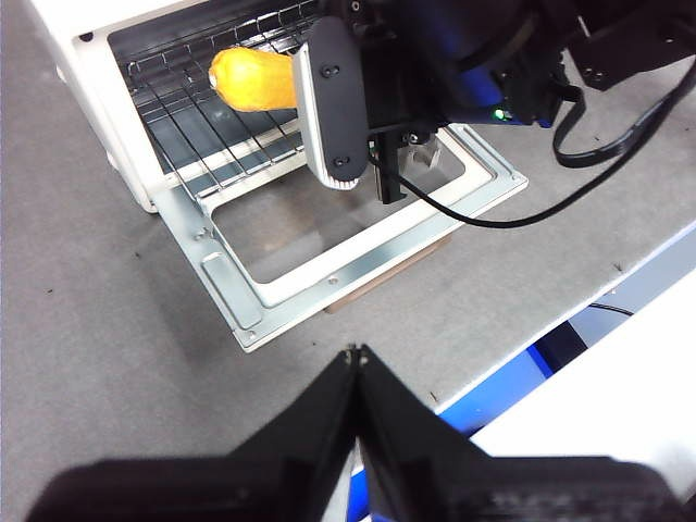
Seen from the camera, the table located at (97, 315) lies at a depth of 40 centimeters.
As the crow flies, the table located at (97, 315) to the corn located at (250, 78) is 24 centimeters.
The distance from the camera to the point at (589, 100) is 56 centimeters.
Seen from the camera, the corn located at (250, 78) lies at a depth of 30 centimeters.
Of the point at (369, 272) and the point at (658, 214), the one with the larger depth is the point at (658, 214).
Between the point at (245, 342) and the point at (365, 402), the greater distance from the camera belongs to the point at (245, 342).
